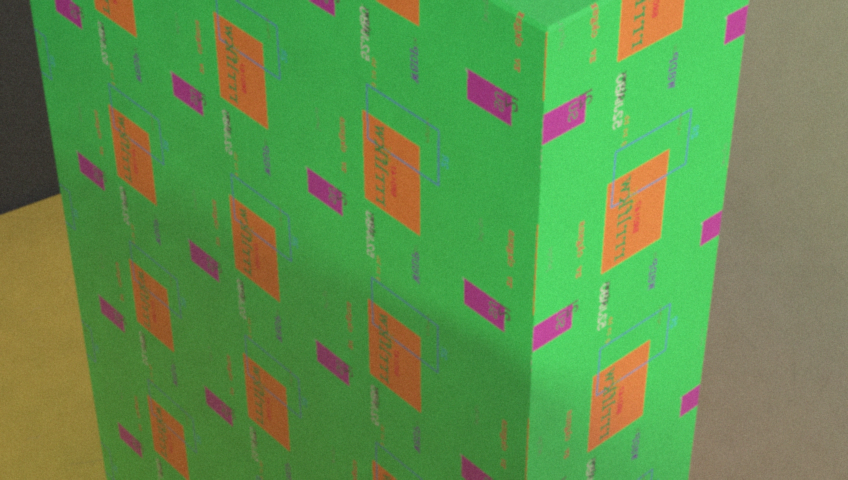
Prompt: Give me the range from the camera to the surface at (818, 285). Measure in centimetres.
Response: 71.0 centimeters.

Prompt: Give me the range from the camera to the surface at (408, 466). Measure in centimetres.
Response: 43.1 centimeters.

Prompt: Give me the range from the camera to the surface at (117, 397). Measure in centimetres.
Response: 55.5 centimeters.

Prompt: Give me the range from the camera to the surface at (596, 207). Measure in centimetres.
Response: 36.0 centimeters.

